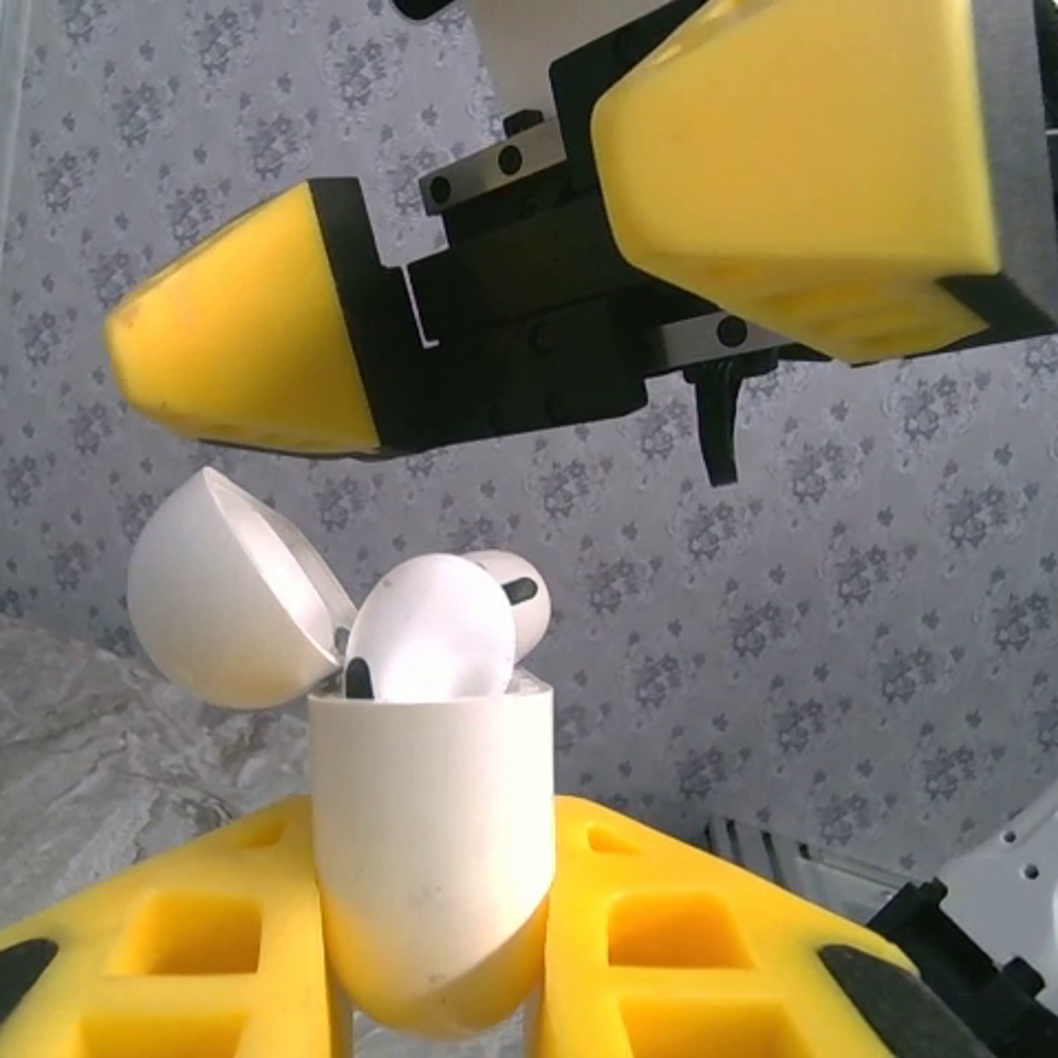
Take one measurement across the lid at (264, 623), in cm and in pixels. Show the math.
True size ≈ 2.0 cm
Edges: (140, 538), (334, 671)
Apparent size = sqrt((334 - 140)^2 + (671 - 538)^2) = 235 px
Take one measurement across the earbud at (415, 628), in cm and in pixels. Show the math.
True size ≈ 1.4 cm
Edges: (353, 628), (516, 628)
Apparent size = 516 - 353 = 163 px
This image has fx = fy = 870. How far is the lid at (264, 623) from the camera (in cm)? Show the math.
Distance = focal length * true size / apparent size = 870 * 2.0 / 235 = 7.4 cm
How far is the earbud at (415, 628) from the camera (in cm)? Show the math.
Distance = focal length * true size / apparent size = 870 * 1.4 / 163 = 7.5 cm
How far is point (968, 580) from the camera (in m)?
0.63
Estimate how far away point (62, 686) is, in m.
0.65
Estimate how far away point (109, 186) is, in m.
0.70
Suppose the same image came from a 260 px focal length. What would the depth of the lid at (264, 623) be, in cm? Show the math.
Distance = focal length * true size / apparent size = 260 * 2.0 / 235 = 2.2 cm
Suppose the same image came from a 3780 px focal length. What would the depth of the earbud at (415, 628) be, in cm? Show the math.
Distance = focal length * true size / apparent size = 3780 * 1.4 / 163 = 32.5 cm
